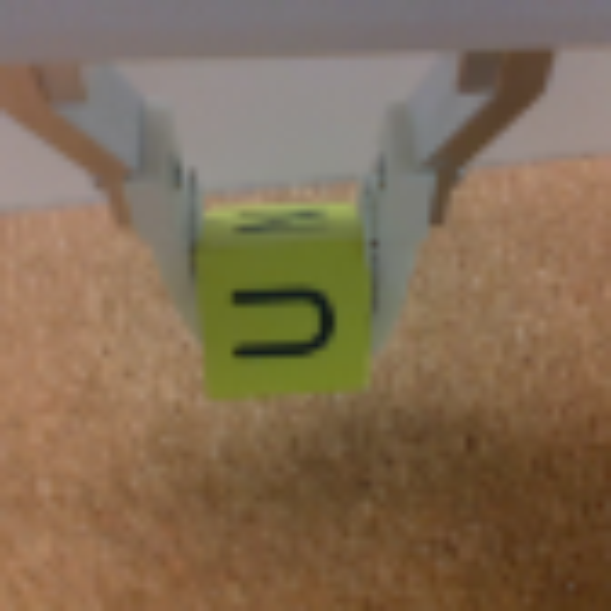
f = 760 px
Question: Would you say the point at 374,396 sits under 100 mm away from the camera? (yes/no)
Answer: no

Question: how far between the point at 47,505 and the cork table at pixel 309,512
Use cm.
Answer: Around 7.4 cm.

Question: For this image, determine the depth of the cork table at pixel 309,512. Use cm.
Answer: 21.2 cm, roughly.

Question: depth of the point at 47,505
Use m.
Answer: That's 0.217 m.

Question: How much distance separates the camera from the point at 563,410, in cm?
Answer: It's about 23.7 cm away.

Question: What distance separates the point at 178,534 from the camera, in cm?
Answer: Close to 20.9 cm.

